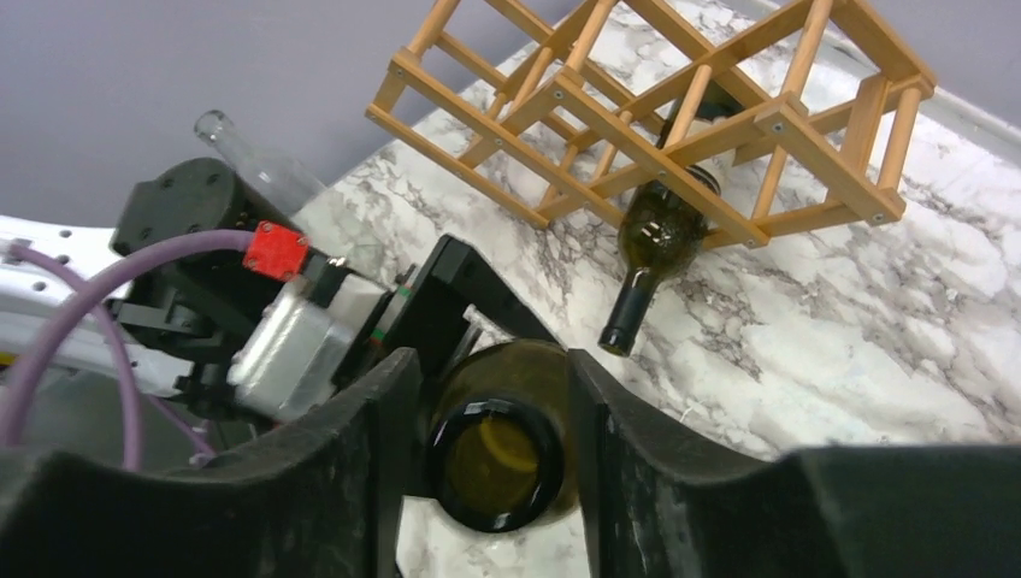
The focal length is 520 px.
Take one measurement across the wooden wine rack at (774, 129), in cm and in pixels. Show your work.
Physical span ≈ 46.4 cm
Edge pixels: (377, 124), (913, 124)
Span in pixels = 913 − 377 = 536 px
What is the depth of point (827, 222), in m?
0.392
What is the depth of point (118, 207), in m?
0.645
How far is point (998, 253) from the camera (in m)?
0.468
